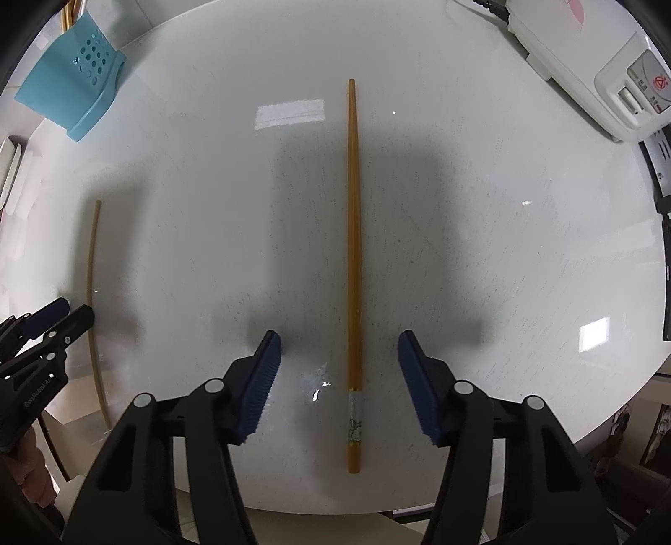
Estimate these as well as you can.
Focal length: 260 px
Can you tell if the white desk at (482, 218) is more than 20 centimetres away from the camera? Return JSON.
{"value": false}
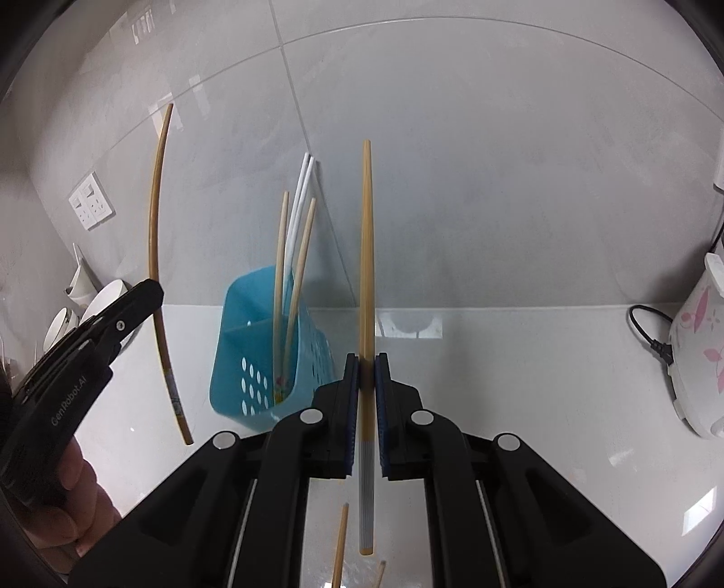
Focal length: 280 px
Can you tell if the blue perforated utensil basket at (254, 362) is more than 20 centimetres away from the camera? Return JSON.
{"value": true}
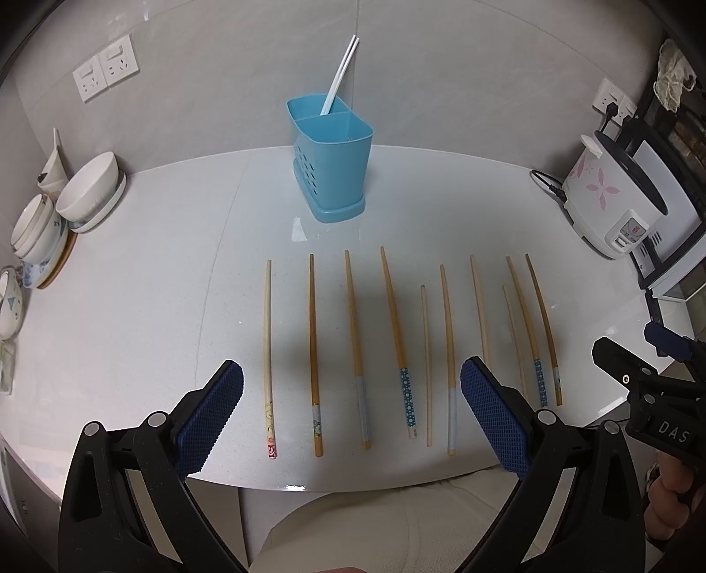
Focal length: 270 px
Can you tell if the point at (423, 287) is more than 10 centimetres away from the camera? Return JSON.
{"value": true}
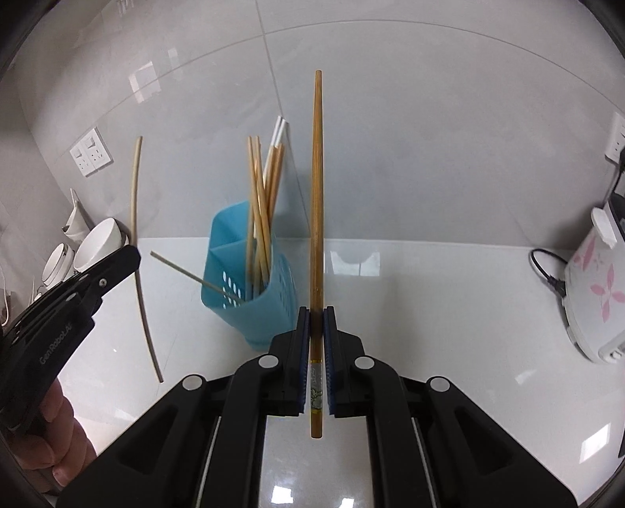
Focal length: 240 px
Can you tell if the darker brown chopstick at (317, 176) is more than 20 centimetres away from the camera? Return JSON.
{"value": false}
